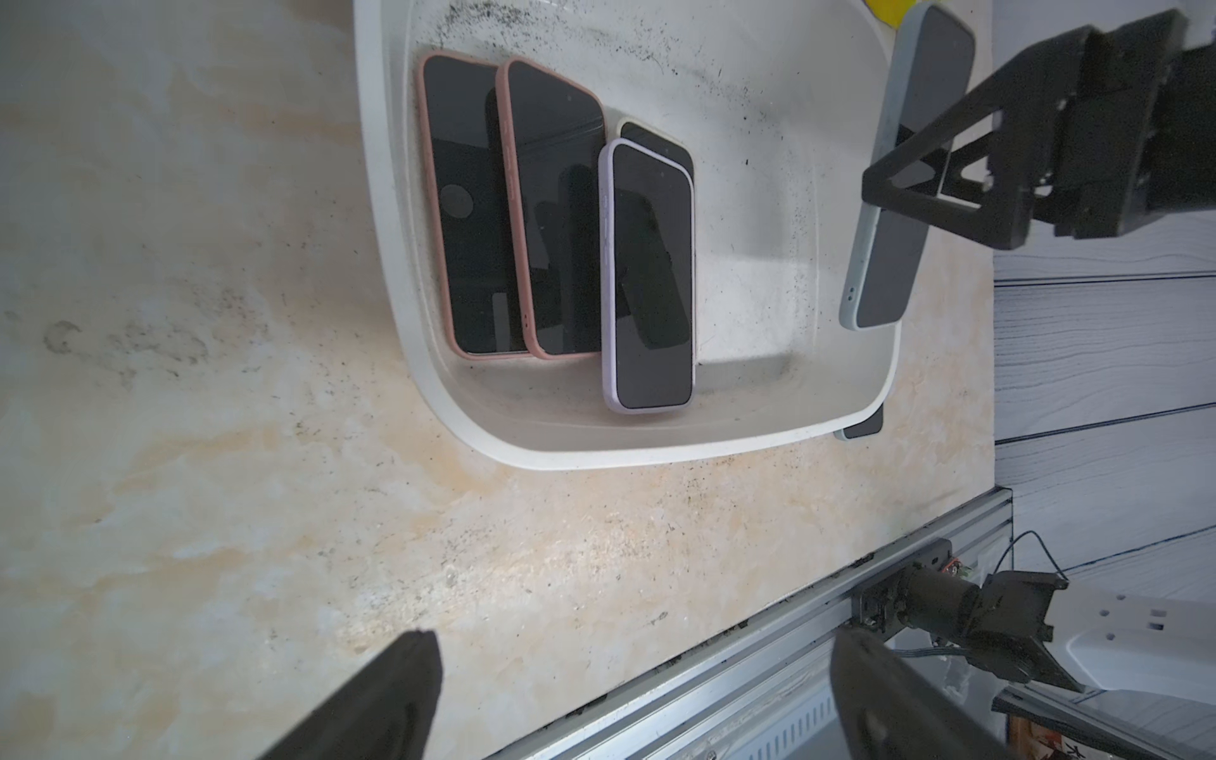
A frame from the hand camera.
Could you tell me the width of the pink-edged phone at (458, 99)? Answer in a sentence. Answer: The real width of the pink-edged phone at (458, 99) is roughly 38 mm.
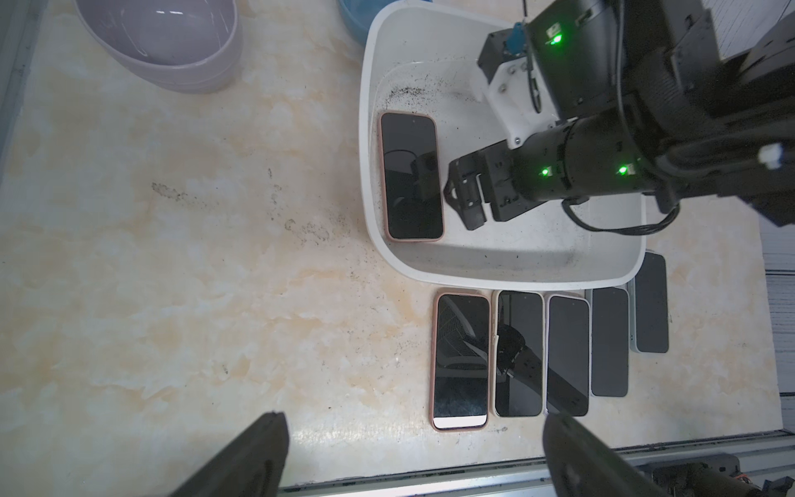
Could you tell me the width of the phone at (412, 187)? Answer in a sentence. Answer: The real width of the phone at (412, 187) is roughly 68 mm.
